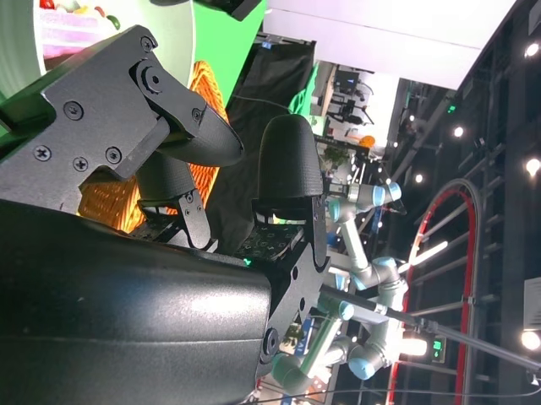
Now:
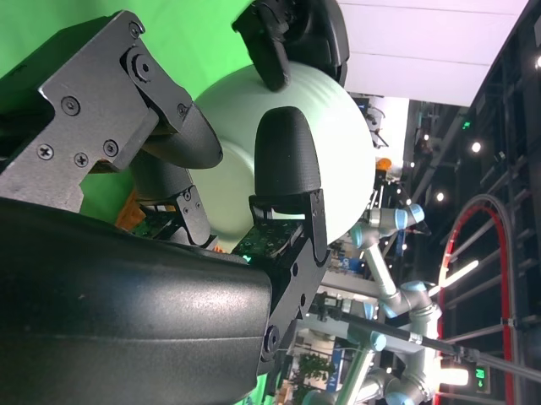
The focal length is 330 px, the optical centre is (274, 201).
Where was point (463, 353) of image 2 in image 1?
[423, 324]
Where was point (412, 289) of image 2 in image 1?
[382, 264]
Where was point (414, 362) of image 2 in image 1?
[378, 332]
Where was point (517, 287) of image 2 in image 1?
[480, 268]
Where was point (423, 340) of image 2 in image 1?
[387, 311]
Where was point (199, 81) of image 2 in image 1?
hidden
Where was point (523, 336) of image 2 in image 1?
[480, 313]
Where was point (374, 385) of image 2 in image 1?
[339, 351]
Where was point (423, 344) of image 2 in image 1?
[387, 315]
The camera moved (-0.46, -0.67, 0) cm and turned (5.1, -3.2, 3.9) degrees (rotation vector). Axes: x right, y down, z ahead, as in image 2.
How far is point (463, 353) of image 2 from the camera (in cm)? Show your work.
In image 1: (423, 324)
Lens distortion: small
Corrected for the turn = (423, 324) rotated by (-5.1, 3.2, -3.9) degrees = (462, 351)
Shift in y = 351 - 353 = -2 px, too small to triangulate
Estimated depth ~ 87.9 cm
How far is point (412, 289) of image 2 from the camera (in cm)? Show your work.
In image 1: (382, 264)
Lens distortion: small
Corrected for the turn = (382, 264) rotated by (-5.1, 3.2, -3.9) degrees = (411, 288)
Shift in x = 411 - 412 = -1 px, too small to triangulate
Estimated depth ~ 165.6 cm
